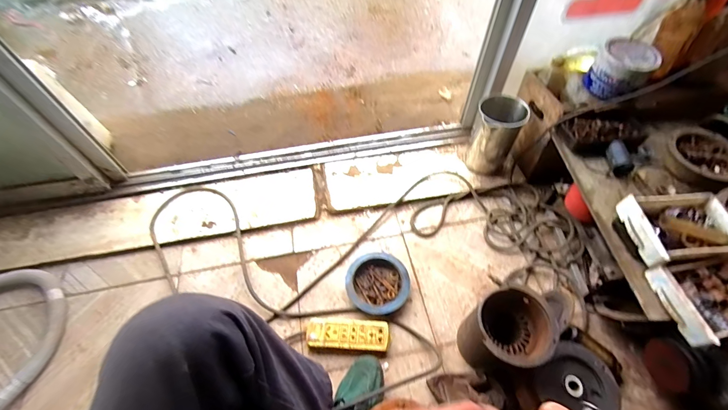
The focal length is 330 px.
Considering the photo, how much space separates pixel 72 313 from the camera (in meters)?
0.829

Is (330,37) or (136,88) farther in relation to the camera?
(330,37)

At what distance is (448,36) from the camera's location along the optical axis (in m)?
1.441

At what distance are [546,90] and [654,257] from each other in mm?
520

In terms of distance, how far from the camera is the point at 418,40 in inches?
55.37

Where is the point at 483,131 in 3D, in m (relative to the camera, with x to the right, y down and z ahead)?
(0.348, -0.214, 0.950)

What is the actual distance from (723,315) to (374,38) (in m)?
1.383

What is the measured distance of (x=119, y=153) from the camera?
1090 millimetres

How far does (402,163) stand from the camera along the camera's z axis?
3.583 feet

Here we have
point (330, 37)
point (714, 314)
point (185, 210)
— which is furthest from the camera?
point (330, 37)

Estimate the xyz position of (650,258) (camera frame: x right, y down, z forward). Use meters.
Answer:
(0.522, 0.097, 0.593)

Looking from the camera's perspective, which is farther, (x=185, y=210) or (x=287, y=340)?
(x=185, y=210)

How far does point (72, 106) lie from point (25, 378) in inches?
27.35

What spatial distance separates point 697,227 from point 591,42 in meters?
0.594

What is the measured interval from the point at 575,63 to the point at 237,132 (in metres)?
1.087

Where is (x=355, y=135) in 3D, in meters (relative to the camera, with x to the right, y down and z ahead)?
(-0.031, -0.253, 1.177)

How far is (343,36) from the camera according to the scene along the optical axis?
143.9cm

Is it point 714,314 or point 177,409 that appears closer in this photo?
point 177,409

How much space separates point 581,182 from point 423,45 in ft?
3.003

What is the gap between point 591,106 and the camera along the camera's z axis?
825 millimetres

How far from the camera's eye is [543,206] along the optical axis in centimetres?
99.4

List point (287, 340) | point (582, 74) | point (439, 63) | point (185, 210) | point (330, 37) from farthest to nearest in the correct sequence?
point (330, 37), point (439, 63), point (185, 210), point (582, 74), point (287, 340)

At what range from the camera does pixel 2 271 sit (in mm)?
893
